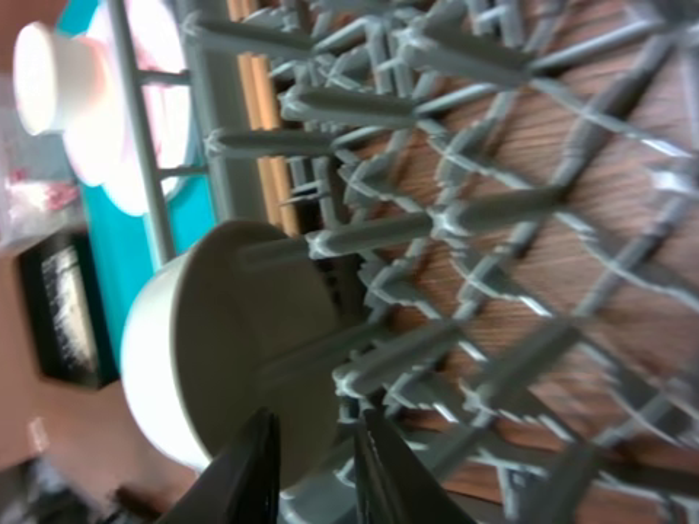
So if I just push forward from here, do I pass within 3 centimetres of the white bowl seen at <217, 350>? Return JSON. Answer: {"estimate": false}
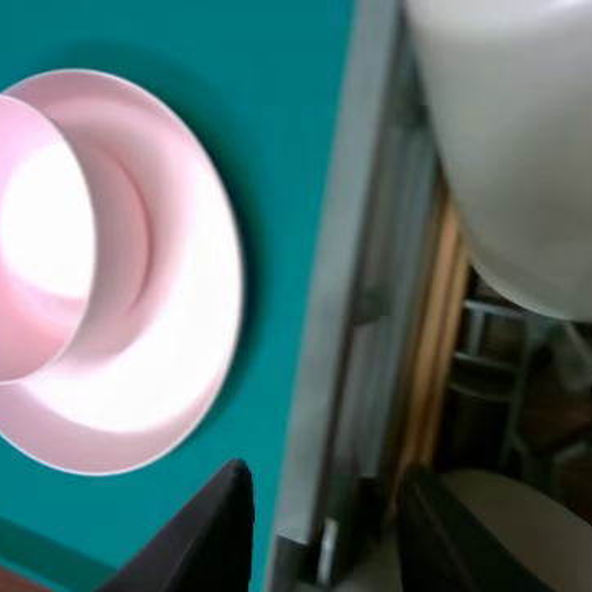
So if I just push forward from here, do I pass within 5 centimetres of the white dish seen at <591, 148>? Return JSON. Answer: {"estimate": false}
